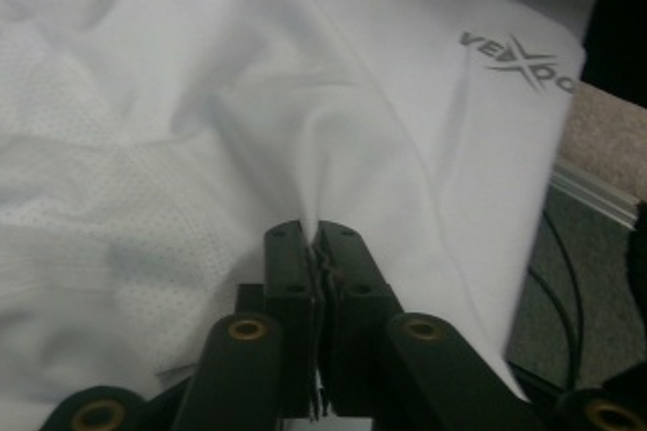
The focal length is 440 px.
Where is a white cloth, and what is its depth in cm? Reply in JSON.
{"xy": [82, 141], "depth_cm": 14.4}
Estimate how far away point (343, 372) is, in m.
0.081
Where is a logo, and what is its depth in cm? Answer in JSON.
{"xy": [533, 66], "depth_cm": 17.5}
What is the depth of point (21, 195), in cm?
12.3
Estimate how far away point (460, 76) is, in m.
0.171
